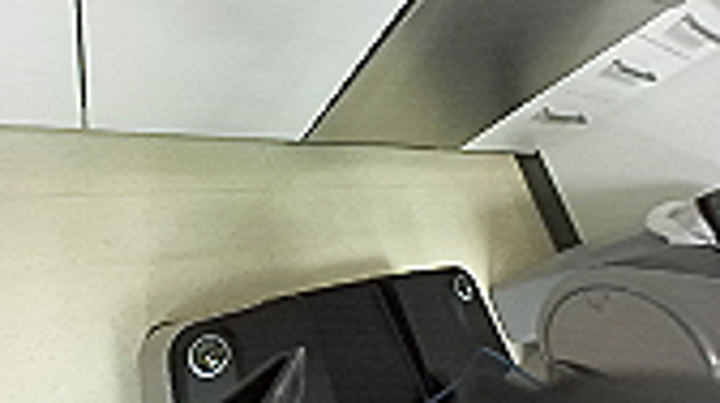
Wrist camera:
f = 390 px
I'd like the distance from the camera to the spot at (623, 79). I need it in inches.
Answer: The photo places the spot at (623, 79) at a depth of 46.7 inches.
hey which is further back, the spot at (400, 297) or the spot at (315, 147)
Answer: Given the spot at (400, 297) and the spot at (315, 147), the farther one from the lens is the spot at (315, 147).
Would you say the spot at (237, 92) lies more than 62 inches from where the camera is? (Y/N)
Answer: N
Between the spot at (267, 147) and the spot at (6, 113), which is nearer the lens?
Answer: Comparing how far the spot at (6, 113) and the spot at (267, 147) are from the camera, the nearer is the spot at (6, 113).
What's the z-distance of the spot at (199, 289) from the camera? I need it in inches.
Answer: The depth at the spot at (199, 289) is 33.3 inches.
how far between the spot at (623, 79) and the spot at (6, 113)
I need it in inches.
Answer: The spot at (6, 113) lies at a distance from the spot at (623, 79) of about 60.3 inches.
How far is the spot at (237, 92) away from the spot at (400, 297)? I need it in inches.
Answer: In the real scene, the spot at (237, 92) and the spot at (400, 297) are separated by 20.6 inches, point to point.
